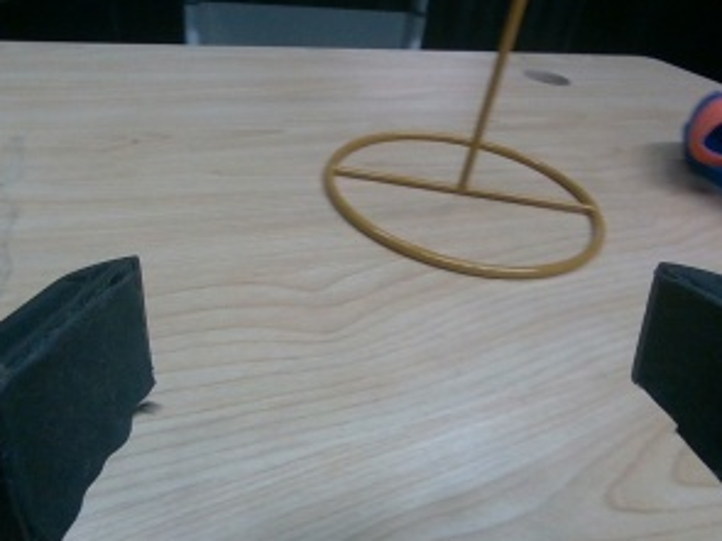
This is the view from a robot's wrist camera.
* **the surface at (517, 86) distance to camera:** 20.3 inches
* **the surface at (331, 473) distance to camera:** 6.2 inches
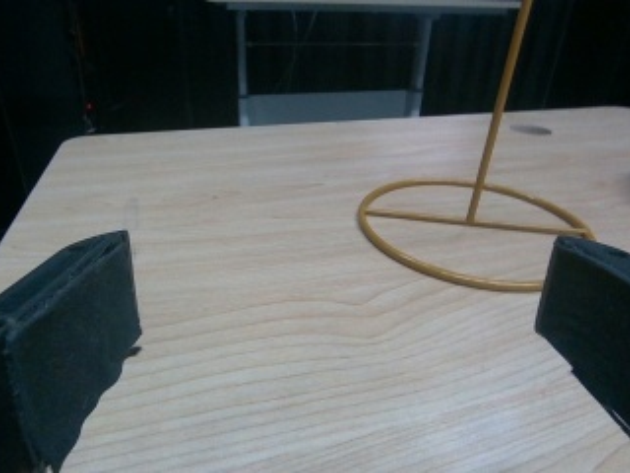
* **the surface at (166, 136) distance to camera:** 19.0 inches
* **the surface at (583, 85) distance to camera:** 56.1 inches
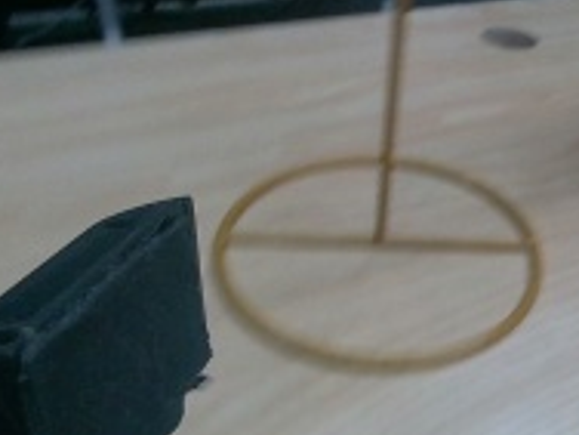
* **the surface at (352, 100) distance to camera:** 18.3 inches
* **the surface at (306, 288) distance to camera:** 12.2 inches
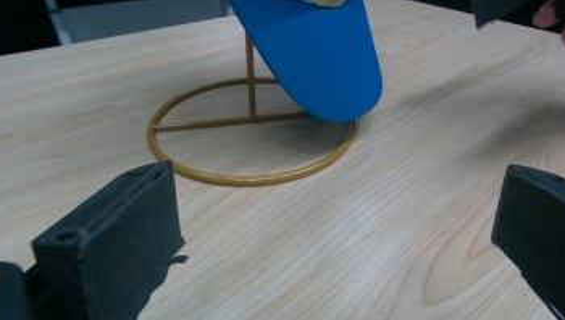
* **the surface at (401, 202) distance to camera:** 8.0 inches
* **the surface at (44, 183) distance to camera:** 8.9 inches
